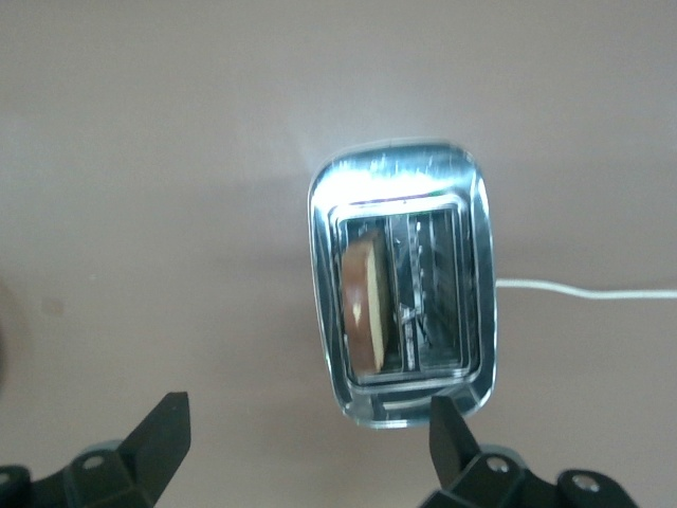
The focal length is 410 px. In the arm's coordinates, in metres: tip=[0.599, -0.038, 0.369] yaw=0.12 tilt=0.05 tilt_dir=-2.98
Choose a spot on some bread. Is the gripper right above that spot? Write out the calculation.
Bread: at (365, 293)
Where the gripper would land: (337, 298)
Error right in the picture: about 0.024 m
Error up in the picture: about 0.014 m
Picture right, in the arm's axes = (cos(yaw), sin(yaw)) = (cos(0.12), sin(0.12)) = (0.993, 0.120)
Picture up, in the arm's axes = (-sin(yaw), cos(yaw)) = (-0.120, 0.993)
Move = error right * picture right + error up * picture up = 0.024 * (0.993, 0.120) + 0.014 * (-0.120, 0.993) = (0.022, 0.017) m
Target = tip + move = (0.599, -0.038) + (0.022, 0.017) = (0.621, -0.021) m
Length of the move = sqrt(0.022^2 + 0.017^2) = 0.028 m
Lined up (within 0.02 m)? 0.028 >= 0.02, so no
